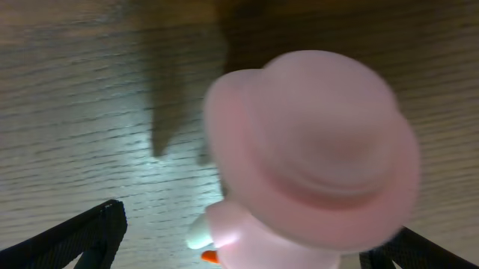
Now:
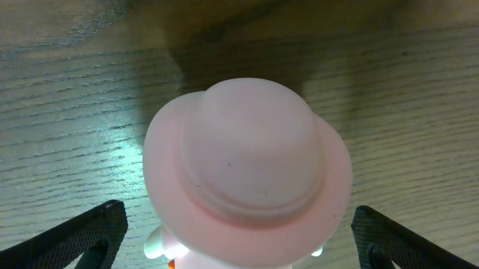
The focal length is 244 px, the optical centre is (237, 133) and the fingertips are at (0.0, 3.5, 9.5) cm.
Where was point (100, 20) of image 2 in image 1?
out of view
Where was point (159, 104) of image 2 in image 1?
[195, 83]
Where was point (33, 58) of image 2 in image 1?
[72, 36]
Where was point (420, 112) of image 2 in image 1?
[475, 93]
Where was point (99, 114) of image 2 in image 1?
[134, 94]
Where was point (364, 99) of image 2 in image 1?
[414, 77]
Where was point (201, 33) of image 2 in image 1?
[241, 5]
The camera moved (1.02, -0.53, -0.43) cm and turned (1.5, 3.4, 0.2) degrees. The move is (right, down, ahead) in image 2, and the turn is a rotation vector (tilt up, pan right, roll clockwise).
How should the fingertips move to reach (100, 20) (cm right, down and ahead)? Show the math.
Same point in image 1: out of view, so can't triangulate
Depth ≈ 8.9 cm
Right of the camera = (x − centre x) × depth / focal length = (100 − 237) × 8.9 / 244 = -5.0 cm
Down from the camera = (y − centre y) × depth / focal length = (20 − 133) × 8.9 / 244 = -4.1 cm
Offset = (right, down, depth) − fingertips = (-5.0, -4.1, 8.9) − (0.0, 3.5, 9.5) = (-5.0, -7.6, -0.6) cm
Between the fingers? no
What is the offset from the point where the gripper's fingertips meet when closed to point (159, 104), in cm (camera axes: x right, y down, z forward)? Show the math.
Same point in image 1: (195, 83)
Lens distortion: small
Without the rotation = (195, 83) rotated by (-1.5, -3.4, -0.2) degrees = (180, 89)
Disparity in x = 180 − 159 = 21 px
Pixels from centre = 180 − 237 = -57 px
Depth = (focal length × move right − pixels from centre × move ahead) / disparity = (244 × 1.02 − (-57) × (-0.43)) / 21 = (248.88 − 24.51) / 21 = 224.37 / 21 = 10.7 cm
Right of the camera = (x − centre x) × depth / focal length = (159 − 237) × 10.7 / 244 = -3.4 cm
Down from the camera = (y − centre y) × depth / focal length = (104 − 133) × 10.7 / 244 = -1.3 cm
Offset = (right, down, depth) − fingertips = (-3.4, -1.3, 10.7) − (0.0, 3.5, 9.5) = (-3.4, -4.8, 1.2) cm
Between the fingers? no
